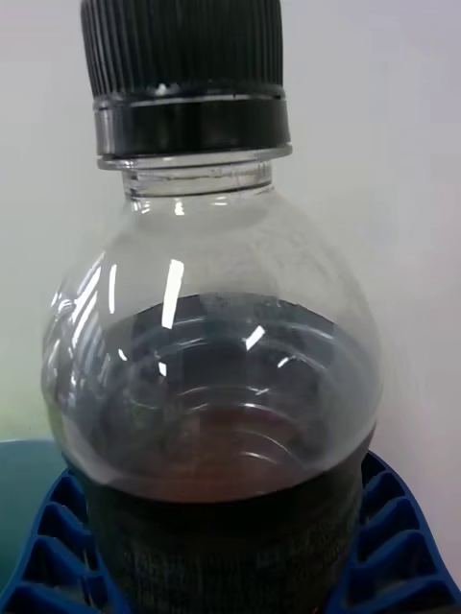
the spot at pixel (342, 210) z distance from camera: 8.6 inches
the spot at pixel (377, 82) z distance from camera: 7.8 inches
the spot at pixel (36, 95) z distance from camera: 9.0 inches
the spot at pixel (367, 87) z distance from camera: 7.8 inches
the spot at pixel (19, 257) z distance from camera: 10.6 inches
